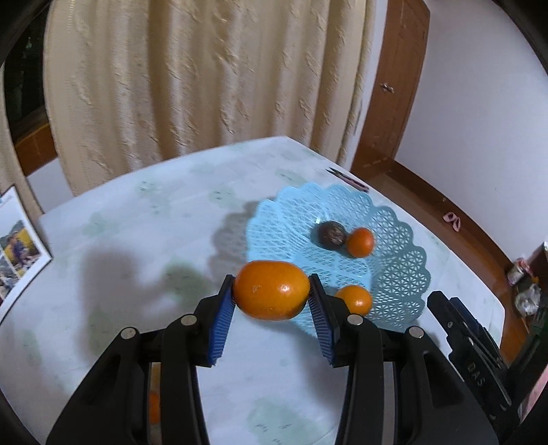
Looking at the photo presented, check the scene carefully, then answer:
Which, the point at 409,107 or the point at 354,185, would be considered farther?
the point at 409,107

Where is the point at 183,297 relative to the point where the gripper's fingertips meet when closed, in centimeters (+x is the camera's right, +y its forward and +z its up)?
(-9.5, 7.4, -4.3)

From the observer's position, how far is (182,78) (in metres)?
0.47

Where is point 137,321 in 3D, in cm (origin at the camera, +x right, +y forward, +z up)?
(-14.3, 17.4, -10.2)

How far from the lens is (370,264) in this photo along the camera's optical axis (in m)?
0.26

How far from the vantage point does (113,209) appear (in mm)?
284

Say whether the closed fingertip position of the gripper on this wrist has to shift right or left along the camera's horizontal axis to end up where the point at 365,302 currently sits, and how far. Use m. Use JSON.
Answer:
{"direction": "right", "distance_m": 0.092}

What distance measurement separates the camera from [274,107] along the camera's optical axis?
2.225 feet

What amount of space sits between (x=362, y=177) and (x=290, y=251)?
181.3 centimetres

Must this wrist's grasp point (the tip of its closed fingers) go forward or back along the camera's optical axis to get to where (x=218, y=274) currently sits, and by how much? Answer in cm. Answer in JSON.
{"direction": "forward", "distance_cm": 10.2}

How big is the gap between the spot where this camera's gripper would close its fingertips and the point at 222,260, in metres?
0.13

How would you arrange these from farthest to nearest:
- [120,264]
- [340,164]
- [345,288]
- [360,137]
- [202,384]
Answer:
[360,137] > [340,164] > [120,264] > [345,288] > [202,384]

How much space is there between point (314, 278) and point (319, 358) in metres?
0.12

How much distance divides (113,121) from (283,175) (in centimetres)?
44.6

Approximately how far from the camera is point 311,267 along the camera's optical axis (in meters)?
0.25

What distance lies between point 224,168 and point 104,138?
1.233 feet

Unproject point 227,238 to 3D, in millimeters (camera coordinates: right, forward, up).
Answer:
(-57, 272, -16)

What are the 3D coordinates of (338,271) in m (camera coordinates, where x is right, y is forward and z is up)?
(0.081, 0.243, -0.056)

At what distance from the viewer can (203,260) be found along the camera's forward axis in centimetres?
24.2

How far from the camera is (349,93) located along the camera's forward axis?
752 mm

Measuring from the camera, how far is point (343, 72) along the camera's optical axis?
660 mm

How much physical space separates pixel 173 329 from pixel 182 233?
22.0cm

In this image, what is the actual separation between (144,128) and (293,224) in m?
0.55

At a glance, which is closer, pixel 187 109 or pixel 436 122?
pixel 187 109

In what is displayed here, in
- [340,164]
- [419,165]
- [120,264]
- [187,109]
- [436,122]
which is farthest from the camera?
[419,165]

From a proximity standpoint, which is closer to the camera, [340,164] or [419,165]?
[340,164]

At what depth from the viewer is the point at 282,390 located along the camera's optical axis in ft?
0.48
